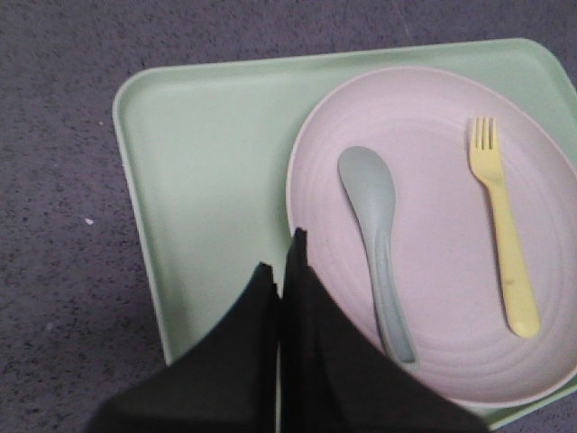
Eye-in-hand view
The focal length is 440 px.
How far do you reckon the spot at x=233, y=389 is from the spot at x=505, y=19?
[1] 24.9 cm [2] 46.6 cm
2
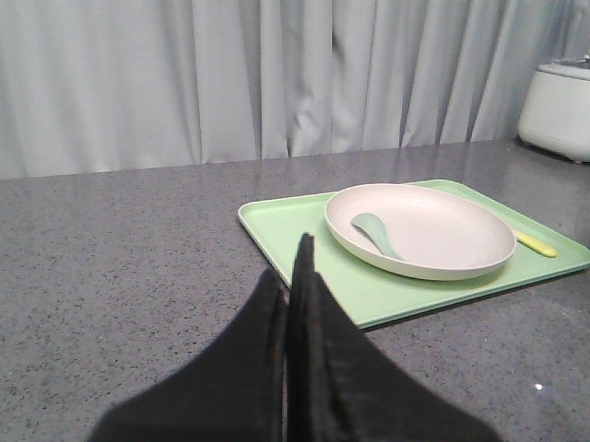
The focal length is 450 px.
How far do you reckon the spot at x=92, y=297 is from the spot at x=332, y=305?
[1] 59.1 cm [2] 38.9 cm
2
